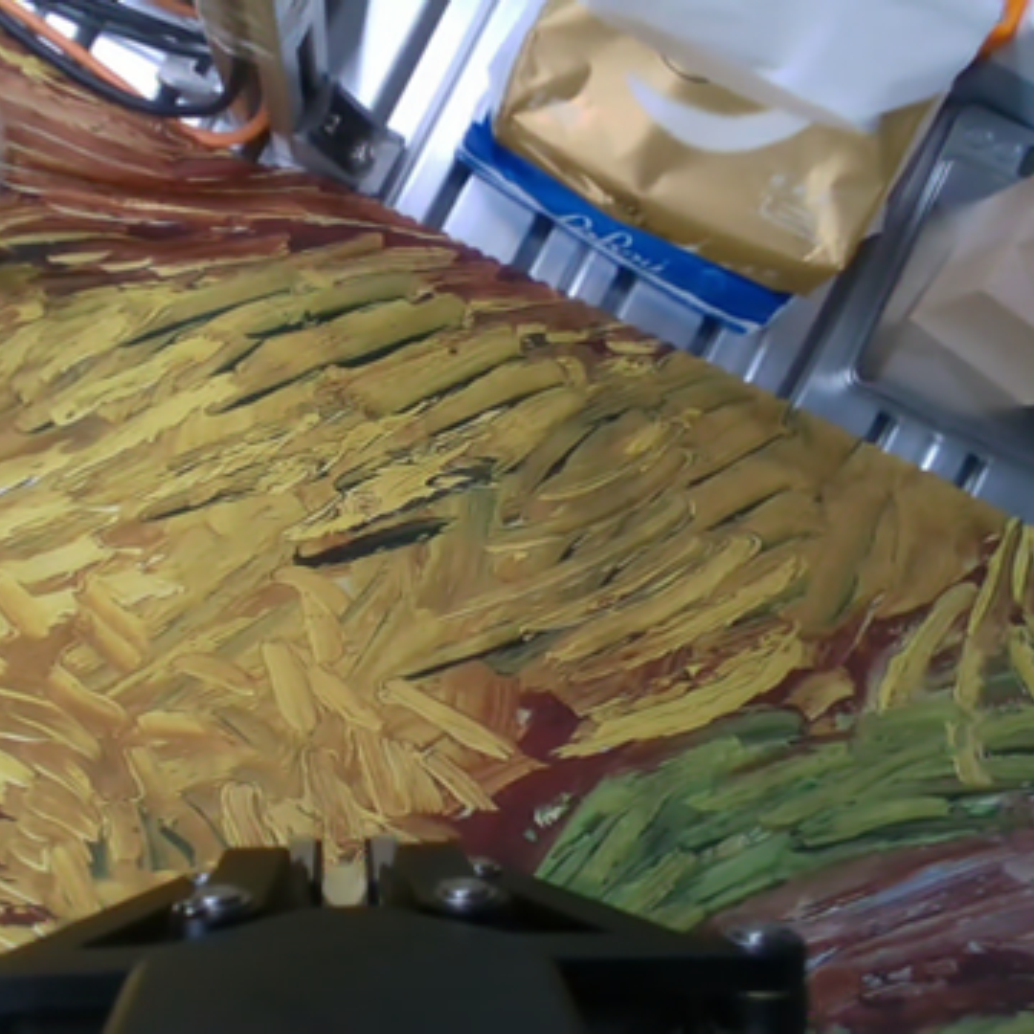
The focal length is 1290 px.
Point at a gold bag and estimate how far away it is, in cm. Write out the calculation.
Location: (768, 211)
Edge pixels: (502, 96), (881, 204)
Size in the image = √((881 - 502)² + (204 - 96)²) = 394 px
True size ≈ 13.4 cm
Distance = focal length · true size / size in the image = 1290 · 13.4 / 394 = 43.9 cm
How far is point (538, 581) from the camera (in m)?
0.519
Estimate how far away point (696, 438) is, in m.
0.521
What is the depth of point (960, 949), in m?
0.516
